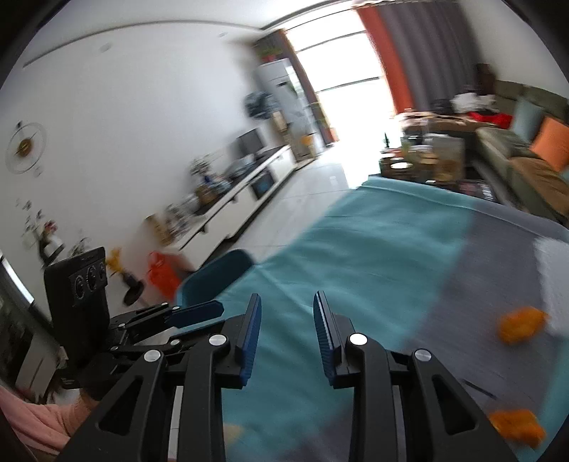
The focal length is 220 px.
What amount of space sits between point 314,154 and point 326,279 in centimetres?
314.3

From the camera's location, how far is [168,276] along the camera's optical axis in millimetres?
1471

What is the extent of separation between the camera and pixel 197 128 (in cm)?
192.6

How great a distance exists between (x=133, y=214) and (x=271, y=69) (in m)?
2.710

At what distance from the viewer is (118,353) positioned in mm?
108

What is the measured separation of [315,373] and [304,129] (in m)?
3.324

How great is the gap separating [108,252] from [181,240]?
63.1 centimetres

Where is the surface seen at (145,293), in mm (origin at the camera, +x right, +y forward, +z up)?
(-1163, 1506, -391)

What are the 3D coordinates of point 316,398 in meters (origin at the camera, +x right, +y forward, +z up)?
(0.025, 0.149, -0.127)

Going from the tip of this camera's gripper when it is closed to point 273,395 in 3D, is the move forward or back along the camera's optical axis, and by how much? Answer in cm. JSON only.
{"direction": "forward", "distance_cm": 3.3}

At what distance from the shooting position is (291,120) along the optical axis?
9.366ft

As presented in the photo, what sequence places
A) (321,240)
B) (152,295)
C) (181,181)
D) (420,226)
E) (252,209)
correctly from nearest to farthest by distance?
1. (420,226)
2. (321,240)
3. (152,295)
4. (181,181)
5. (252,209)

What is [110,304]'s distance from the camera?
4.003 ft

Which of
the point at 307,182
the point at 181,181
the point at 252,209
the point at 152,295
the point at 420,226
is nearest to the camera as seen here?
the point at 420,226

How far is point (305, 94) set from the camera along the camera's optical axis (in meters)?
2.828

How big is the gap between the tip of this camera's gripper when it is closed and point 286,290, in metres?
0.127

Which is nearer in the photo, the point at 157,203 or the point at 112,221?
the point at 112,221

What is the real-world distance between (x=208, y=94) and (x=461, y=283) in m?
2.780

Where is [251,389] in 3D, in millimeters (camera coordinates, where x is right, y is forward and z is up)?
(-33, 173, -135)

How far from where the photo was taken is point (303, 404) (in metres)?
0.147

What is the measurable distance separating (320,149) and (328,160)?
48.5cm

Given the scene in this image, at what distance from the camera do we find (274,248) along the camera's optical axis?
167.5 cm

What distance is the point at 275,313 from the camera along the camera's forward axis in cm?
23.5

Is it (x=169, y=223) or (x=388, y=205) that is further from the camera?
(x=169, y=223)

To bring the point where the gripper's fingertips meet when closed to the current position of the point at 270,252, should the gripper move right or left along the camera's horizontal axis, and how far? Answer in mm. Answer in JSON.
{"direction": "left", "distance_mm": 121}

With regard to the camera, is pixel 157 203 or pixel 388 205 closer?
pixel 388 205

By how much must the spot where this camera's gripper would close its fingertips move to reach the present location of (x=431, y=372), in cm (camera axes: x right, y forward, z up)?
(4.8, -7.6, -0.7)
